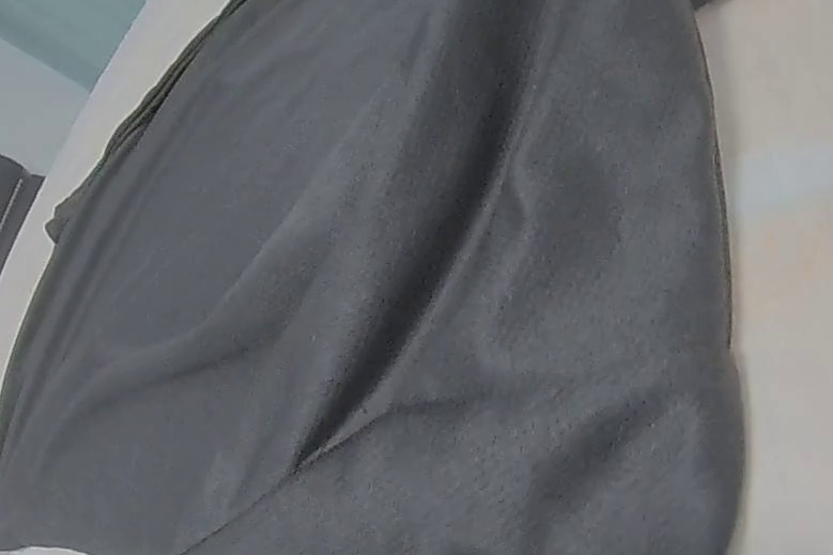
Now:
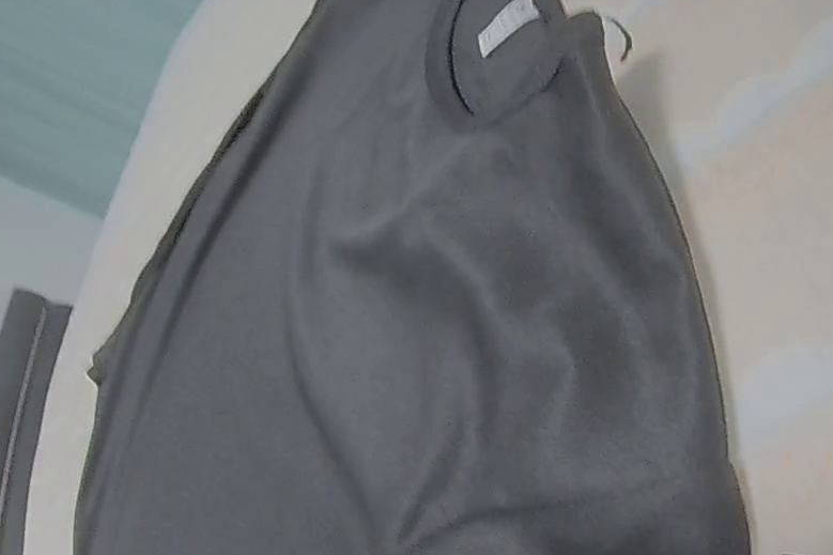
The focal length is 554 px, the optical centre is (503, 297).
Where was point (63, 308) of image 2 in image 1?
[36, 178]
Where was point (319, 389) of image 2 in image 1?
[302, 328]
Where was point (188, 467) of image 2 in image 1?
[122, 390]
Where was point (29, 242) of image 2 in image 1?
[15, 106]
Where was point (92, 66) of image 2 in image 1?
out of view
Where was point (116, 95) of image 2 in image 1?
out of view
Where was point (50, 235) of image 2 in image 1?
[38, 103]
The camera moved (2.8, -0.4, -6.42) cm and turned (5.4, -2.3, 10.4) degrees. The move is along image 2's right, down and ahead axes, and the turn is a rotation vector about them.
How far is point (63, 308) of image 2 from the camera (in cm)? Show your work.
Same point in image 1: (36, 178)
Lens distortion: too large to triangulate
Depth by eye ≈ 198.5 cm
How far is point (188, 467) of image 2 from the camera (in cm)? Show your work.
Same point in image 1: (122, 390)
Lens distortion: too large to triangulate
Depth by eye ≈ 29.5 cm
